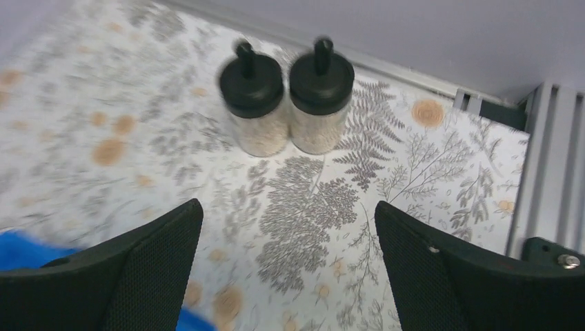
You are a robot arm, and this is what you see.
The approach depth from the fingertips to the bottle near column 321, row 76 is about 153 millimetres.
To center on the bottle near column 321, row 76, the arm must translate right.
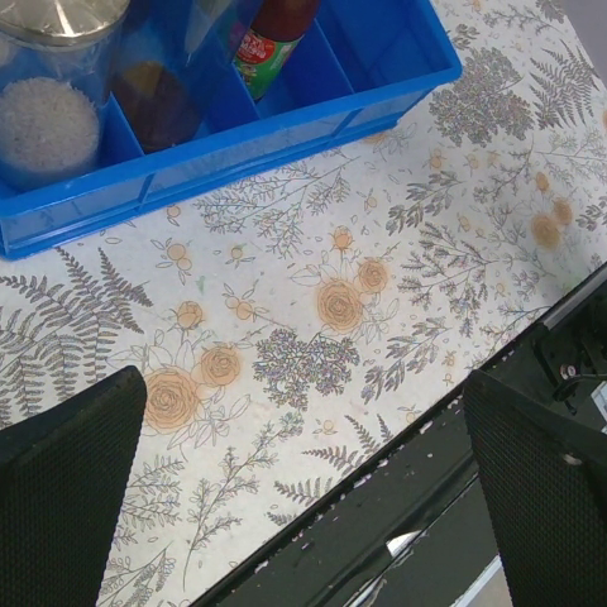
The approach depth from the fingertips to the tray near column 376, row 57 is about 369 millimetres.
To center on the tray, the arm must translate right.
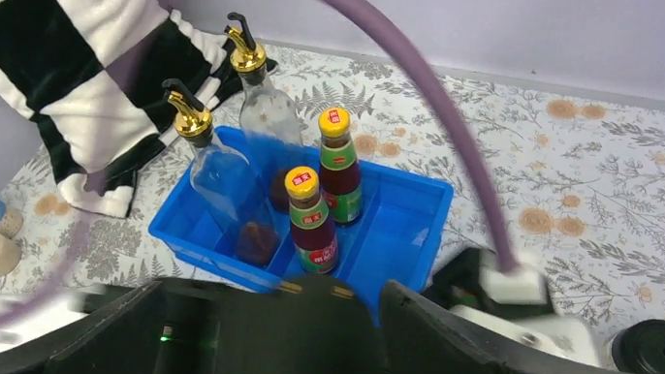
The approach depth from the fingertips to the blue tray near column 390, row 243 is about 274 millimetres.
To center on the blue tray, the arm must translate right.
